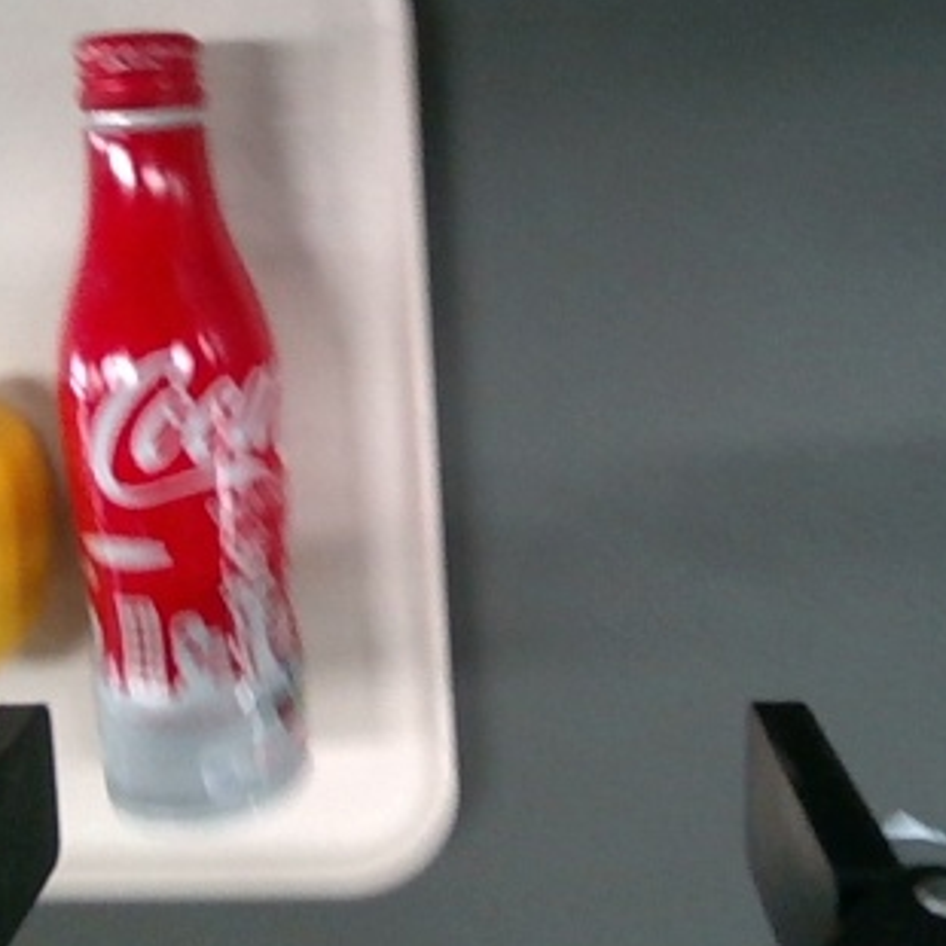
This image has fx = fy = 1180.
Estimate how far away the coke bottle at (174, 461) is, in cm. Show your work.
Actual size ~ 18.4 cm
Edges: (141, 34), (202, 813)
Size in the image = sqrt((202 - 141)**2 + (813 - 34)**2) = 781 px
Distance = focal length * actual size / size in the image = 1180 * 18.4 / 781 = 27.8 cm
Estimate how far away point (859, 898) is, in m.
0.101
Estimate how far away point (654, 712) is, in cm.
32.6
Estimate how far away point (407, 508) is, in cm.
31.7
